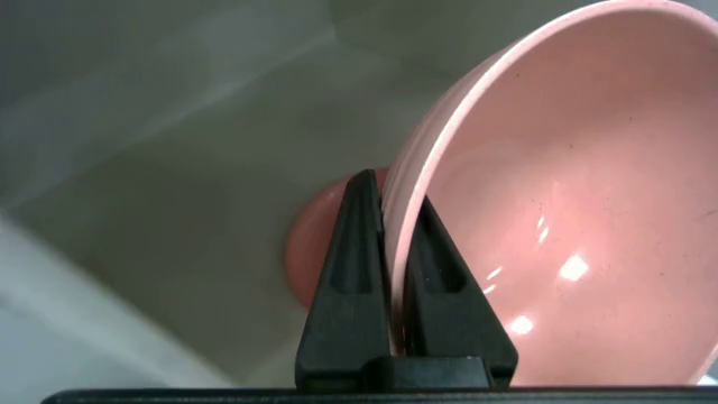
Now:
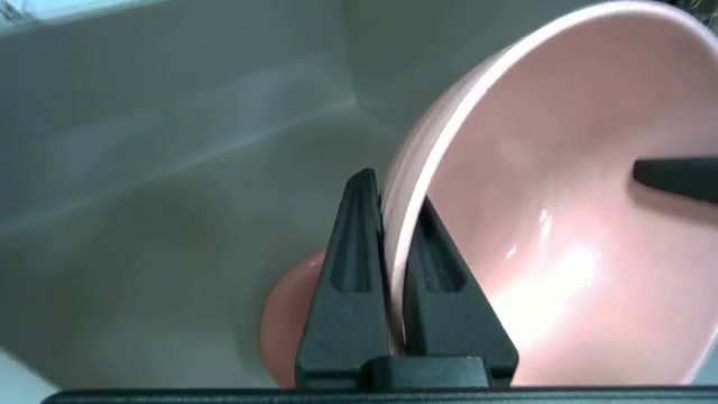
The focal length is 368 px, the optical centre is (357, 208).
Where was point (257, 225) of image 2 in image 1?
[254, 174]
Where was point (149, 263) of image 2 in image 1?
[148, 231]
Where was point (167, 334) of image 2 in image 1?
[189, 295]
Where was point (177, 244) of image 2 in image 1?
[174, 207]
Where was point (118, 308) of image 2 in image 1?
[127, 280]
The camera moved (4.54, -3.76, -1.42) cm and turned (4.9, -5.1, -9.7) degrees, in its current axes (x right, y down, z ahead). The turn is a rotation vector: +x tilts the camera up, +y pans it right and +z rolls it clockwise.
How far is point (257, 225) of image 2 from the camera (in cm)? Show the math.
Same point in image 1: (254, 174)
Lens distortion: small
With the camera's turn undone = (254, 174) rotated by (-4.9, 5.1, 9.7) degrees = (293, 192)
Disparity in x = 293 - 257 = 36 px
Pixels from centre = 293 - 357 = -64 px
Depth = (focal length * move right - pixels from centre * move ahead) / disparity = (368 * 4.54 - (-64) * (-1.42)) / 36 = (1670.72 - 90.88) / 36 = 1579.84 / 36 = 43.9 cm
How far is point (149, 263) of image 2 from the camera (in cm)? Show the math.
Same point in image 1: (148, 231)
Lens distortion: small
With the camera's turn undone = (148, 231) rotated by (-4.9, 5.1, 9.7) degrees = (185, 229)
Disparity in x = 185 - 149 = 36 px
Pixels from centre = 185 - 357 = -172 px
Depth = (focal length * move right - pixels from centre * move ahead) / disparity = (368 * 4.54 - (-172) * (-1.42)) / 36 = (1670.72 - 244.24) / 36 = 1426.48 / 36 = 39.6 cm
